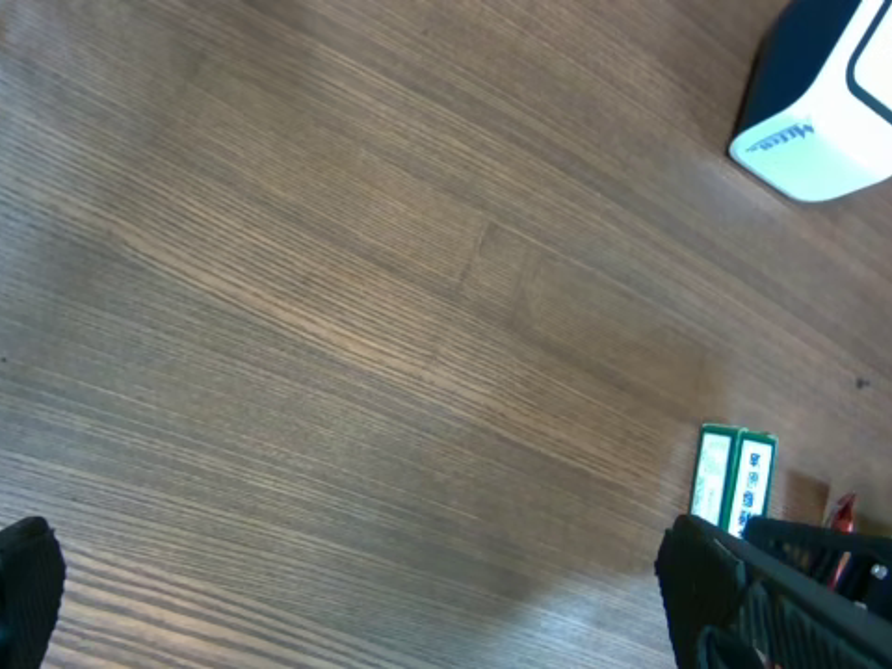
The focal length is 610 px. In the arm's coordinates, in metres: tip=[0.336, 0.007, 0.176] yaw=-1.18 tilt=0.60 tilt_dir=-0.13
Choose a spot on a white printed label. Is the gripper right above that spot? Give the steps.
White printed label: at (716, 443)
Going straight down, the gripper lands at: (226, 431)
Error right in the image ~ 0.293 m
Error up in the image ~ -0.015 m
Image right, in the arm's axes = (cos(yaw), sin(yaw)) = (cos(-1.18), sin(-1.18)) = (0.381, -0.925)
Image up, in the arm's axes = (-sin(yaw), cos(yaw)) = (0.925, 0.381)
Move = error right * image right + error up * image up = 0.293 * (0.381, -0.925) + (-0.015) * (0.925, 0.381) = (0.098, -0.277) m
Goal = tip + move = (0.336, 0.007) + (0.098, -0.277) = (0.434, -0.270) m
Length of the move = sqrt(0.098**2 + (-0.277)**2) = 0.294 m
Lined up (within 0.02 m)? 0.294 >= 0.02, so no
